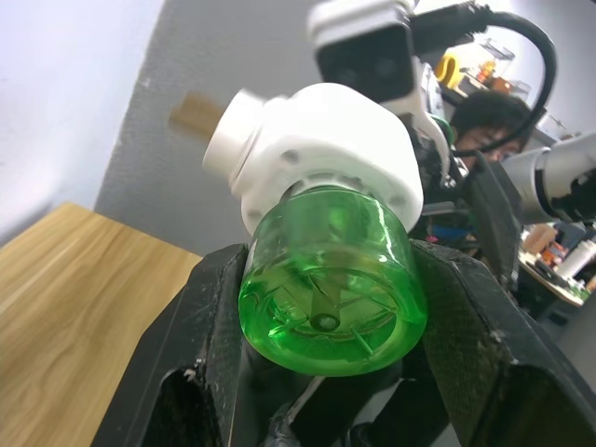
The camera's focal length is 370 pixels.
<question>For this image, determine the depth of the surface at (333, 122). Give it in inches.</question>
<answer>Approx. 4.4 inches.</answer>
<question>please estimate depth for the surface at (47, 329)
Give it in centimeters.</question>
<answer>Approx. 36.7 centimeters.</answer>
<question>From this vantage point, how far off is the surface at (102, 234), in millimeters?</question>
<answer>Approx. 536 millimeters.</answer>
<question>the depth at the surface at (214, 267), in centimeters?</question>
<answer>Approx. 8.2 centimeters.</answer>
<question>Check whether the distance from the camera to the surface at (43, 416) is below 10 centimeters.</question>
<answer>No.</answer>
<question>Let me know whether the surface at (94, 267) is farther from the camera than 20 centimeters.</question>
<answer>Yes.</answer>
